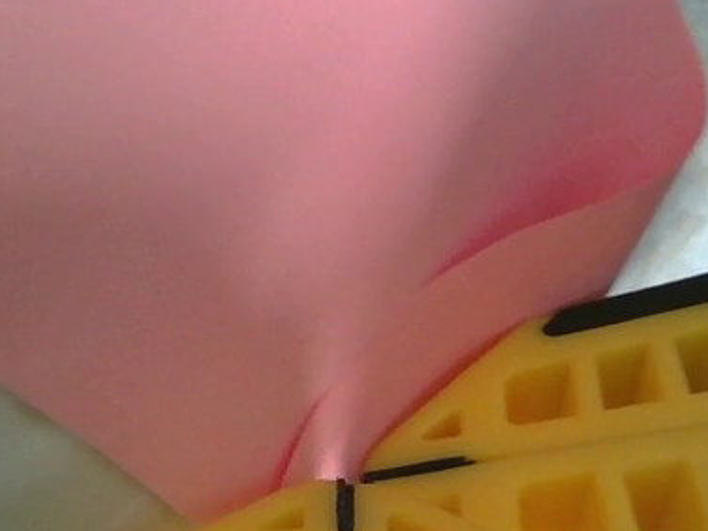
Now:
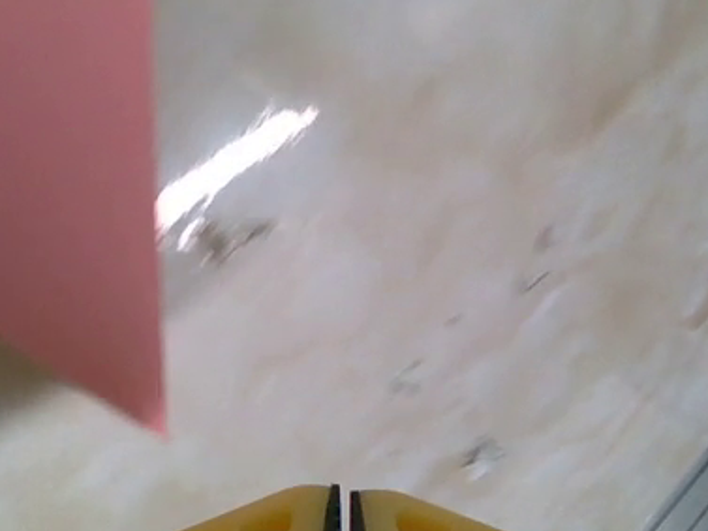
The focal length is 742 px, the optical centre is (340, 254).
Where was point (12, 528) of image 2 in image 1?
out of view
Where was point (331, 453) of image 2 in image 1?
out of view
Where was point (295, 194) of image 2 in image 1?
out of view
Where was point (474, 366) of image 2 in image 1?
out of view
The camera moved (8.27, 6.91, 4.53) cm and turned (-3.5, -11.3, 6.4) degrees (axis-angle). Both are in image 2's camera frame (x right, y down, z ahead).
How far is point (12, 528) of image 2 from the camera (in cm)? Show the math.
Match in image 1: out of view, so can't triangulate
Estimated depth ≈ 10.8 cm
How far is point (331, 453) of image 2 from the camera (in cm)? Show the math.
Match in image 1: out of view, so can't triangulate
Estimated depth ≈ 14.5 cm
